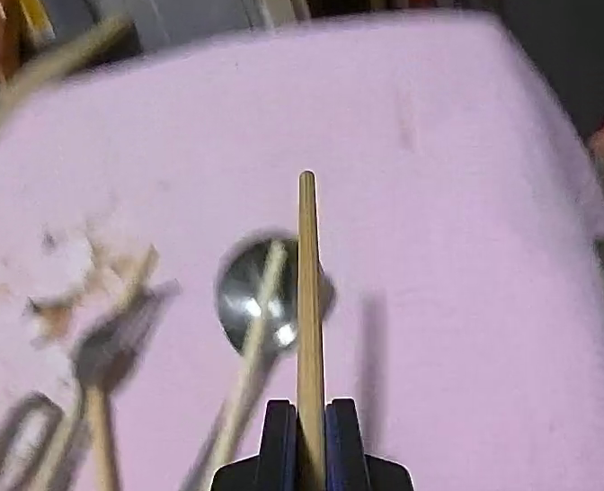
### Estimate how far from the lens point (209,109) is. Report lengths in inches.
Close to 14.5 in.

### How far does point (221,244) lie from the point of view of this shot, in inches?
I'd estimate 10.0 in.

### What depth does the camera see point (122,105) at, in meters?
It's about 0.426 m away.

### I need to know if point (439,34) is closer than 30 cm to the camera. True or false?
False

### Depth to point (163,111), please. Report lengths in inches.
It's about 15.3 in away.

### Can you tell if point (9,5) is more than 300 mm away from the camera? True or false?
True

